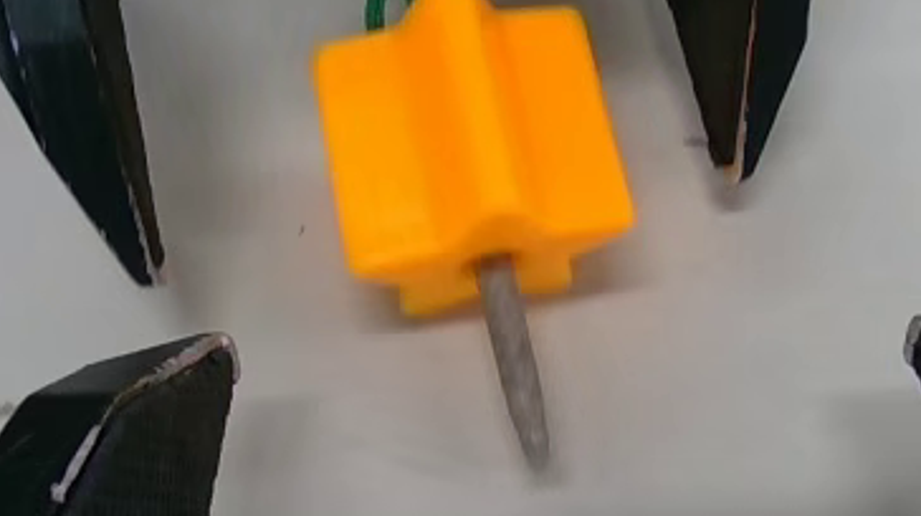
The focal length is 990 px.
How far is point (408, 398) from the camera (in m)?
0.121
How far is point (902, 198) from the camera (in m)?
0.129
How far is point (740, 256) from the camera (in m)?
0.126
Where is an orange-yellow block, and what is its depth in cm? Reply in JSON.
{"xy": [466, 122], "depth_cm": 10.8}
